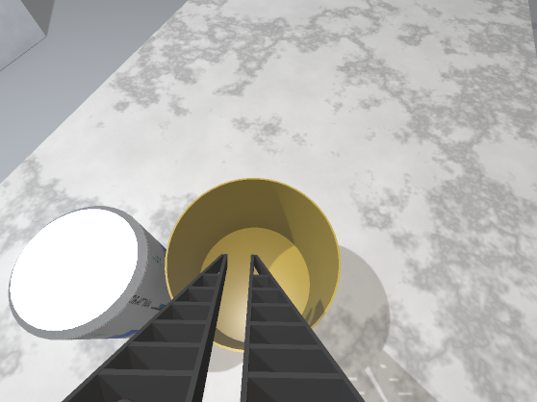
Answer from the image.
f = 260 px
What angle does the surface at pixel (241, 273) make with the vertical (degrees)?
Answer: 90 degrees
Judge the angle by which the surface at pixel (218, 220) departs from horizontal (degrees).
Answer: 89 degrees
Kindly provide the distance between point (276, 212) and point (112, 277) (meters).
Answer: 0.131 m
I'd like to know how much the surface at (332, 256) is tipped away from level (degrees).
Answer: 90 degrees
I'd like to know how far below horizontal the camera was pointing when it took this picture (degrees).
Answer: 63 degrees
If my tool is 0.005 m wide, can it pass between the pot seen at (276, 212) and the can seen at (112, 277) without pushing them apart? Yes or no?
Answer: Yes
